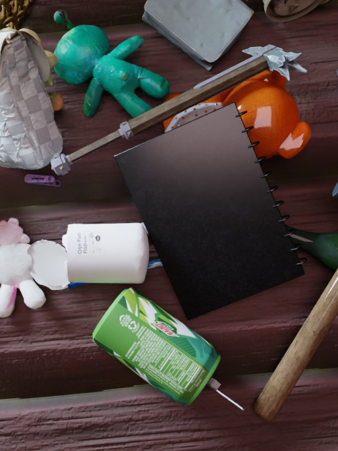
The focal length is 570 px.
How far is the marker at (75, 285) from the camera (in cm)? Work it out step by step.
Edge pixels: (68, 285), (161, 262)
Real size across the view ≈ 12.7 cm
Size in pixels = √((161 − 68)² + (285 − 262)²) = 96 px
Distance = focal length × real size / size in pixels = 570 × 12.7 / 96 = 75.4 cm
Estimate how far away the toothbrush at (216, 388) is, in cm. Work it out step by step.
Edge pixels: (209, 380), (244, 410)
Real size across the view ≈ 5.2 cm
Size in pixels = √((244 − 209)² + (410 − 380)²) = 46 px
Distance = focal length × real size / size in pixels = 570 × 5.2 / 46 = 64.4 cm
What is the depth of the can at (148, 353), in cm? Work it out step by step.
Edge pixels: (106, 311), (206, 384)
Real size across the view ≈ 15.3 cm
Size in pixels = √((206 − 106)² + (384 − 311)²) = 124 px
Distance = focal length × real size / size in pixels = 570 × 15.3 / 124 = 70.3 cm
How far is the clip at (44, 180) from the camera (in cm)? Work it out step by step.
Edge pixels: (24, 178), (60, 182)
Real size across the view ≈ 4.9 cm
Size in pixels = √((60 − 24)² + (182 − 178)²) = 36 px
Distance = focal length × real size / size in pixels = 570 × 4.9 / 36 = 77.6 cm
